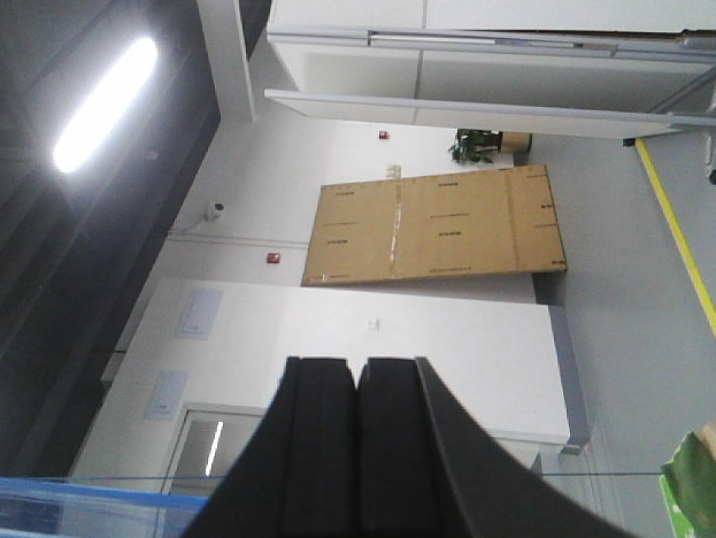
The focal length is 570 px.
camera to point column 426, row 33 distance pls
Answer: 2.03 metres
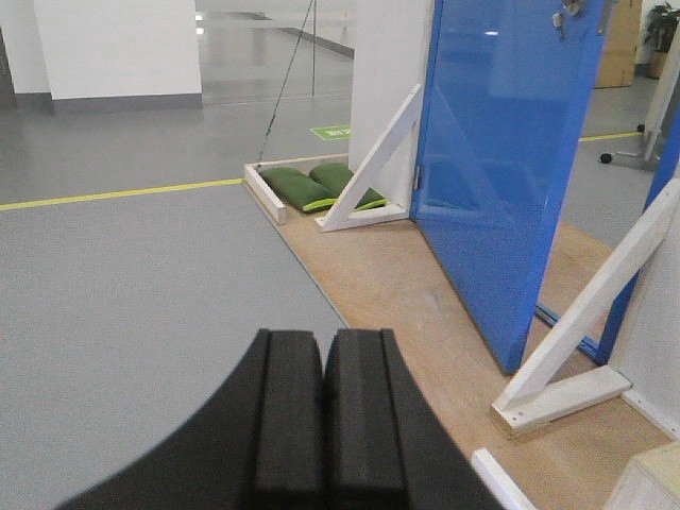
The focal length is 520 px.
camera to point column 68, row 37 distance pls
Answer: 3.29 metres
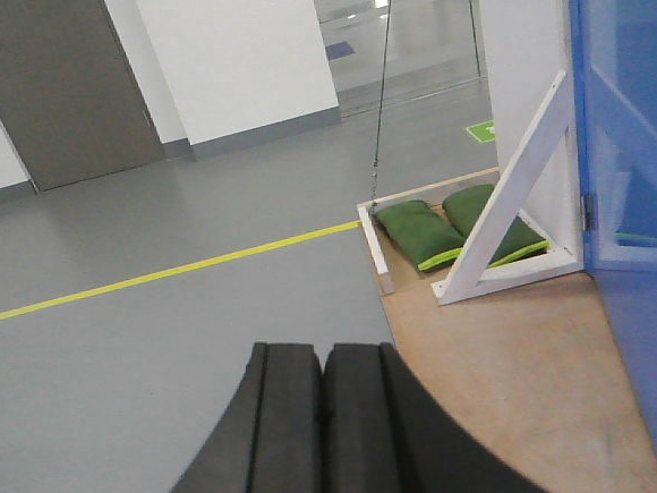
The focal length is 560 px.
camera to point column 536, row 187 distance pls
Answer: 1.70 metres
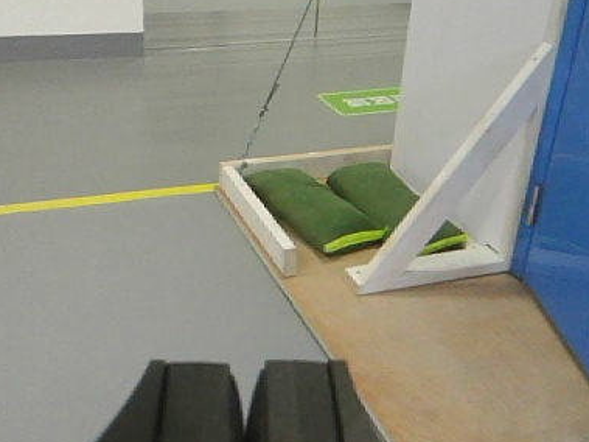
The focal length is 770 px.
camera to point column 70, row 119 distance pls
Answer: 2.71 metres
